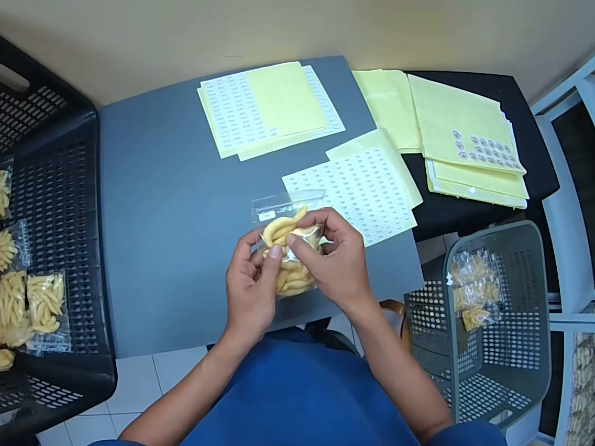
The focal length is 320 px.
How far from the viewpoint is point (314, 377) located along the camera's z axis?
0.36 meters

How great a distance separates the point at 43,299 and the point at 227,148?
0.43 metres

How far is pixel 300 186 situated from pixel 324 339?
27.1cm

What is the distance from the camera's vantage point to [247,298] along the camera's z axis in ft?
1.17

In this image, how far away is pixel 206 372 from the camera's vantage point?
0.34m

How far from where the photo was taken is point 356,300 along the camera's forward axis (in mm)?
365

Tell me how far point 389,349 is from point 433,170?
0.45 meters

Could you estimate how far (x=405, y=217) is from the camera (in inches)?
22.40

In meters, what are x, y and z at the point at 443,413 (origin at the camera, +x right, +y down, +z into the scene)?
(0.208, 0.242, 0.342)

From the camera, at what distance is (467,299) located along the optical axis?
37.24 inches

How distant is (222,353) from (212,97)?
457 mm

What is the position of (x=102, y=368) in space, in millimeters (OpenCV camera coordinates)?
(-315, 243, 423)

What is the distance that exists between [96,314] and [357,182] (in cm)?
51.4

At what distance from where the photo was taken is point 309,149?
1.884 feet

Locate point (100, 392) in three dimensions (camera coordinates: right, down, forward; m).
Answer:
(-0.302, 0.272, 0.390)

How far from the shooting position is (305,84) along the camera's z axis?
1.947ft

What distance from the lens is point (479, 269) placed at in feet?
3.14

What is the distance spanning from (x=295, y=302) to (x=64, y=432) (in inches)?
56.37
